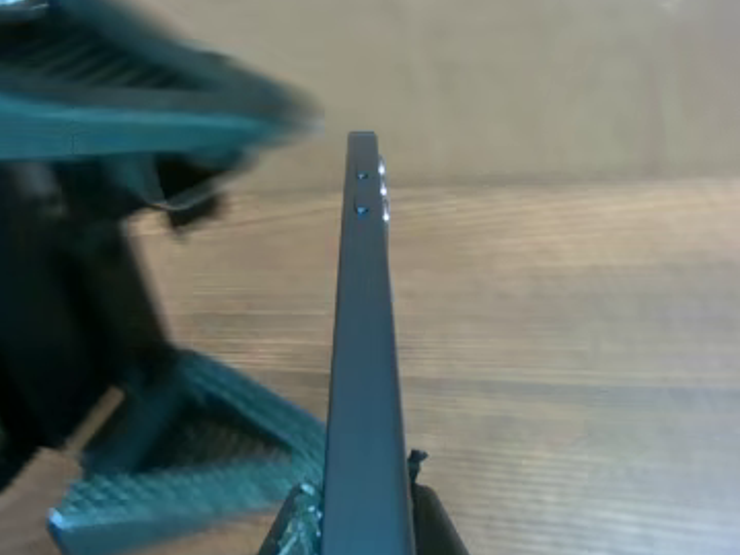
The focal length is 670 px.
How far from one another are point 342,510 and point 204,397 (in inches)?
5.21

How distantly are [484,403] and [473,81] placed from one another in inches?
7.82

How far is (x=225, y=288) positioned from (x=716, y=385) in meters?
0.297

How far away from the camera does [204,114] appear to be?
0.107 m

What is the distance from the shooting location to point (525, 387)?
33.4cm

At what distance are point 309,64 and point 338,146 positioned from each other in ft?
0.205

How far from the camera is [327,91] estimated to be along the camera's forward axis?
17.37 inches

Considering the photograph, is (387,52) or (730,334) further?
(387,52)

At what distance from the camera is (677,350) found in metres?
0.326

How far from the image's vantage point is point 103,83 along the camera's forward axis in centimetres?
11.3

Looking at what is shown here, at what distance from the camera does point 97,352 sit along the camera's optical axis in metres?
0.192

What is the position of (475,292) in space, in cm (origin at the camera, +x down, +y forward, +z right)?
(0.9, 38.7, 6.2)

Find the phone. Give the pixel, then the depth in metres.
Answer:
[364, 299], 0.108 metres

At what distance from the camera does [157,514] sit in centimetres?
16.7

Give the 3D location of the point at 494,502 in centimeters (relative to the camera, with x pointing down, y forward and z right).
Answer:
(10.0, 29.6, 5.6)

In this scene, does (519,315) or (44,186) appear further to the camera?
(519,315)

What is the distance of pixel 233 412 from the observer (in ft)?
0.624

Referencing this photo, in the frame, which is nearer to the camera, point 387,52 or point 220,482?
point 220,482
